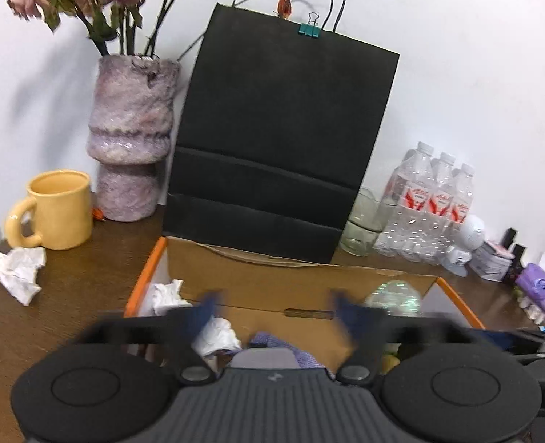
Query: 0.2 meters — is the grey packet at <265, 358> closer than that to the camera? Answer yes or no.
Result: Yes.
Query: closer to camera: pixel <124, 121> or the yellow mug at <56, 209>?
Result: It's the yellow mug at <56, 209>.
Query: Say the depth of pixel <297, 332>. (Unit: meters)
Result: Roughly 0.266 meters.
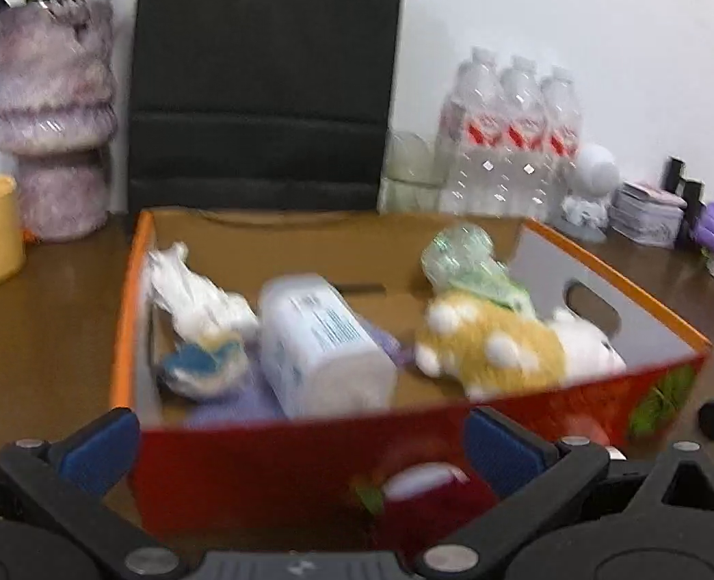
Query: 0.79 meters — is the green bag at <470, 266> closer than that to the camera? Answer yes or no.
Result: Yes.
Query: closer to camera: the black paper bag at <265, 68> or the white wipes pack at <320, 348>?
Result: It's the white wipes pack.
Query: Say the depth of the white wrapper at <197, 293>. (Unit: meters)
Result: Roughly 0.307 meters.
